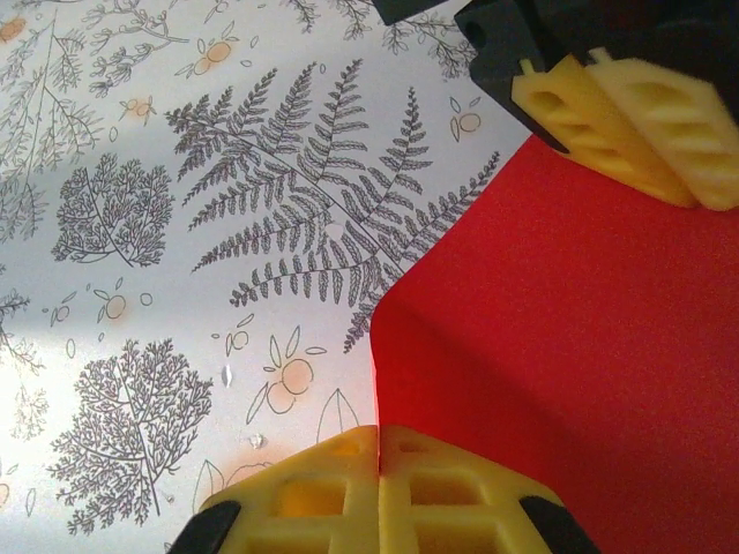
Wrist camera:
[INFO] camera range to point (360, 263): 14.4 cm.
[INFO] the sheet at pixel (577, 369) depth (from camera): 11.1 cm.
[INFO] point (21, 511) distance from the sheet at pixel (577, 369): 18.0 cm.
